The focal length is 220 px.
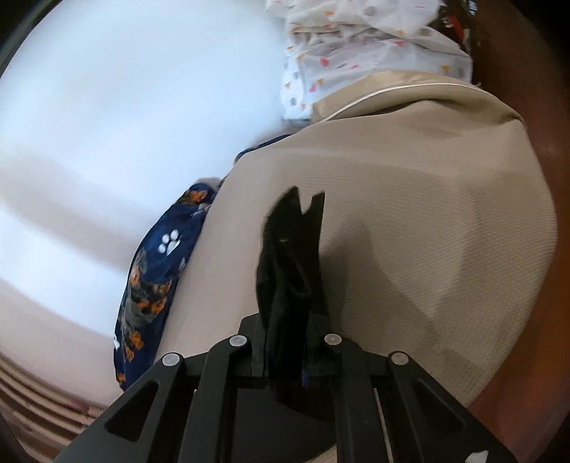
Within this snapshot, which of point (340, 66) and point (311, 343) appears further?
point (340, 66)

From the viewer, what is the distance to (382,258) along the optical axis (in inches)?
5.67

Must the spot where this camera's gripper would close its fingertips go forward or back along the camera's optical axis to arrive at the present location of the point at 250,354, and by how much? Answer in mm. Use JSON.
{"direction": "back", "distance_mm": 53}

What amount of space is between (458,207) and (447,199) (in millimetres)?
10

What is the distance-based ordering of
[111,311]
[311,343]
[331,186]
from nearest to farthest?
[311,343]
[331,186]
[111,311]

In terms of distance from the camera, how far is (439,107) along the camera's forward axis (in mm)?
211

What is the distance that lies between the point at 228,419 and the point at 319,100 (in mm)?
523

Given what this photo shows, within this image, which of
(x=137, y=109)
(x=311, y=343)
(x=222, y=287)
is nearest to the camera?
(x=311, y=343)

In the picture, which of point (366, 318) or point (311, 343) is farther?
point (366, 318)

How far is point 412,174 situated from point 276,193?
19.2 centimetres

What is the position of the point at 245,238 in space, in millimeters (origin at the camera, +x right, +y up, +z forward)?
(-58, 6, 327)

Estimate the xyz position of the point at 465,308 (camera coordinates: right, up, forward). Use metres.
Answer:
(0.099, -0.036, 0.086)

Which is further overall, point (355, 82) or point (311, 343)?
point (355, 82)

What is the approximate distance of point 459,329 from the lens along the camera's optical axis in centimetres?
8.4

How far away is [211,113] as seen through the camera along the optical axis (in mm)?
562

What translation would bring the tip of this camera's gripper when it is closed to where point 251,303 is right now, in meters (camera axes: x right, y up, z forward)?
(-0.040, -0.034, 0.120)

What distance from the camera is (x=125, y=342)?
564 mm

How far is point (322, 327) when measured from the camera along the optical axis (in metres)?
0.090

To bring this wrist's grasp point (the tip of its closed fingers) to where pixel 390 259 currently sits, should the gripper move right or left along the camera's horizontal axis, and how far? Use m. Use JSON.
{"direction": "right", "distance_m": 0.072}

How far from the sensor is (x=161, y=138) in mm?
531

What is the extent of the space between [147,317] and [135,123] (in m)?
0.581

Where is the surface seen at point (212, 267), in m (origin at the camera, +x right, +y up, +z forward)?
(-0.133, -0.046, 0.393)

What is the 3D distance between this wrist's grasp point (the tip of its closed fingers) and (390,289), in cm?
6.8

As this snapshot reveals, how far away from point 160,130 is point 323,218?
59.9 cm

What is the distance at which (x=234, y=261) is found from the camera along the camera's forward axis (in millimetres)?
327

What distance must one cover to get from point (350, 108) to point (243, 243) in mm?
323

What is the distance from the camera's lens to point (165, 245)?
55.2 cm
